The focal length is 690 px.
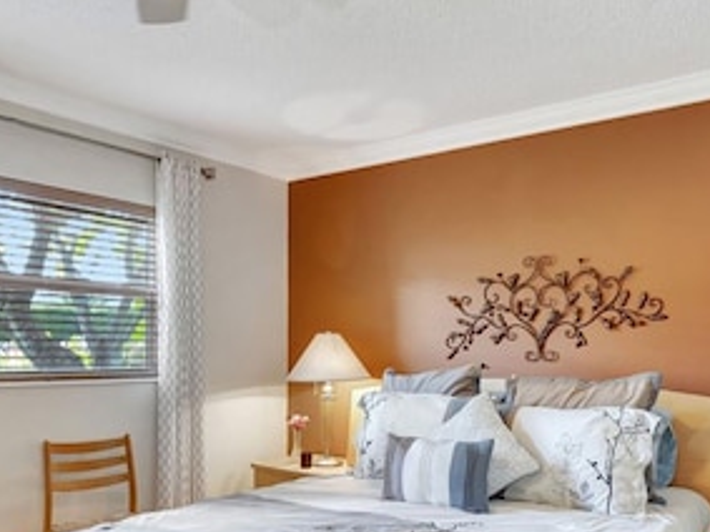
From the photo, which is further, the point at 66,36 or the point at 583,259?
the point at 583,259

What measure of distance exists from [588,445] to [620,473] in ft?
0.51

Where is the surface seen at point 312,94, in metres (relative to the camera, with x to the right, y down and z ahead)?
(-0.19, -0.76, 3.35)

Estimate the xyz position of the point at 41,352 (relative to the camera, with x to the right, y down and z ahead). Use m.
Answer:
(-1.48, 0.43, 3.29)

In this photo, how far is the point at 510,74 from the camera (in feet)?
10.2

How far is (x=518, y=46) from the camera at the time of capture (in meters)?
2.84

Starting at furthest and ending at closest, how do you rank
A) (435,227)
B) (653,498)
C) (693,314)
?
(435,227) > (693,314) > (653,498)

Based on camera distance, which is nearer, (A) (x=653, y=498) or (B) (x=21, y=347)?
(A) (x=653, y=498)

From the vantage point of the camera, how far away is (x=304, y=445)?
13.9 ft

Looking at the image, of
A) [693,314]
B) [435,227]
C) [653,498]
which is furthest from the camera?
[435,227]

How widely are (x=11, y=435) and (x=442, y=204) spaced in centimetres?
244

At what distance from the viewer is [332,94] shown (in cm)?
335

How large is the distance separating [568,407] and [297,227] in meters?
2.25

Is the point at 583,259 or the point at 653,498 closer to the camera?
the point at 653,498

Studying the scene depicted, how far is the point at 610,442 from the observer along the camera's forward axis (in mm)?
2432

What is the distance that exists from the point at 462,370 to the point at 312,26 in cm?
163

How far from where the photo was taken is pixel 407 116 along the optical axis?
364cm

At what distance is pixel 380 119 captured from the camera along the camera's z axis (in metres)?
3.69

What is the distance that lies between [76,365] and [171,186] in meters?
1.05

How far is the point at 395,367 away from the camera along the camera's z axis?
156 inches

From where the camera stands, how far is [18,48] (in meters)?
2.95

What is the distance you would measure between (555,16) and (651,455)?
160 cm

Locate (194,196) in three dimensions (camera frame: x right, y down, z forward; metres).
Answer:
(-0.87, -0.35, 3.89)
